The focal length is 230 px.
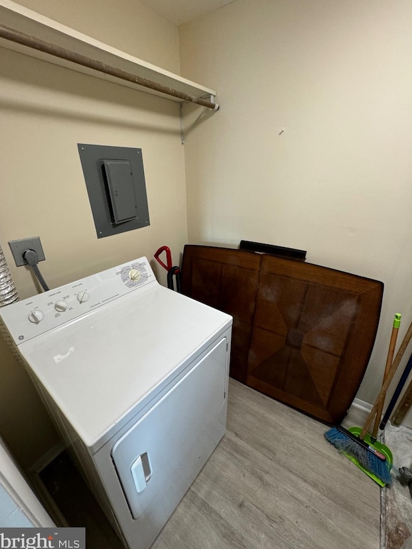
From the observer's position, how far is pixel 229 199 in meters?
1.72

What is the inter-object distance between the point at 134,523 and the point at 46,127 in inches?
67.9

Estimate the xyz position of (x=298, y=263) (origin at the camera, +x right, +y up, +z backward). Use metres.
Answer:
(0.58, 0.07, -1.45)

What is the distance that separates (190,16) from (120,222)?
133cm

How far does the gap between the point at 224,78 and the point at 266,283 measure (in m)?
1.33

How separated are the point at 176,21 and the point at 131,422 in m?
2.18

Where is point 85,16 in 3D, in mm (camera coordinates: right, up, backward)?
(-562, 1207, -1083)

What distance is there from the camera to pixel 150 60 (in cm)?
140

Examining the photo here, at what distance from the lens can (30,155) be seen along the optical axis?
1.05 metres

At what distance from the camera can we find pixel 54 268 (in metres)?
1.25

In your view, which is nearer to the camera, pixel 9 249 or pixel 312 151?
pixel 9 249

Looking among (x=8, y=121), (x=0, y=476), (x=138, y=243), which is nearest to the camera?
(x=0, y=476)

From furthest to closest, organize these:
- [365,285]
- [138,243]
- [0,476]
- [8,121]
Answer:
[138,243] → [365,285] → [8,121] → [0,476]

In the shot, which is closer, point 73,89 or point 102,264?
point 73,89

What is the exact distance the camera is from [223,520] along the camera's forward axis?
3.80 ft

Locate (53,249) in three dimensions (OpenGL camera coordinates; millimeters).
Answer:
(-805, 133, -1220)

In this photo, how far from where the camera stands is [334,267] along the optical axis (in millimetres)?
1470

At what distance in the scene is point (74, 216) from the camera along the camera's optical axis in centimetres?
127

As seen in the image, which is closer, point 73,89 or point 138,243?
point 73,89

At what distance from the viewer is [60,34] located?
83 centimetres

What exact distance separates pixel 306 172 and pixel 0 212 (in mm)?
1580

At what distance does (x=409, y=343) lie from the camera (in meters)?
1.35

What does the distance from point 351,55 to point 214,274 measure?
1.38 m
